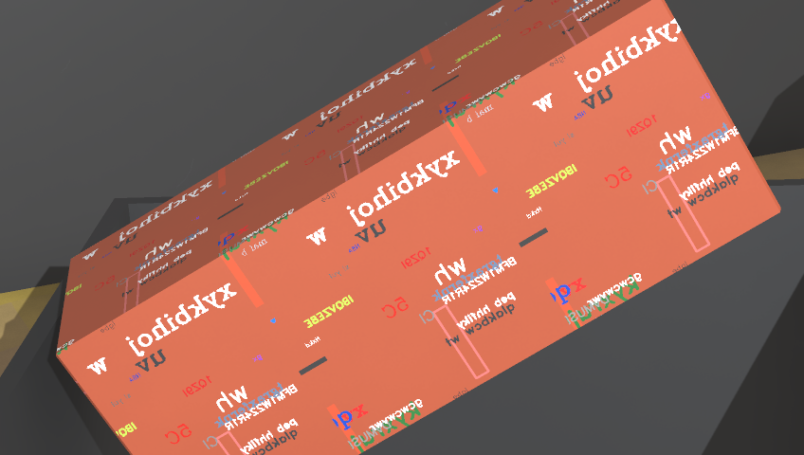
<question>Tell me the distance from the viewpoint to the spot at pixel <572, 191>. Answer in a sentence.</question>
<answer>The estimated depth of the spot at pixel <572, 191> from the camera is 55.5 cm.</answer>
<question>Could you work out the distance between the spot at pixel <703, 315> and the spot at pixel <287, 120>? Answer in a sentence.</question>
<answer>As the crow flies, the spot at pixel <703, 315> to the spot at pixel <287, 120> is 46.1 cm.</answer>
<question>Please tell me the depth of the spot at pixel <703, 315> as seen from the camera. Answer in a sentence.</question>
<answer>From the look of it, the spot at pixel <703, 315> is 69.5 cm from the camera.</answer>
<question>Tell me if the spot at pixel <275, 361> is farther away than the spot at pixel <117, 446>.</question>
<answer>no</answer>
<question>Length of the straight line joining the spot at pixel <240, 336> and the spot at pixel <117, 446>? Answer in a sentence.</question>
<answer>Taking depth into account, the spot at pixel <240, 336> and the spot at pixel <117, 446> are 12.9 cm apart.</answer>
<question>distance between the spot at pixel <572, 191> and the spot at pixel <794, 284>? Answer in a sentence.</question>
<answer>The real-world distance between the spot at pixel <572, 191> and the spot at pixel <794, 284> is approximately 16.2 cm.</answer>
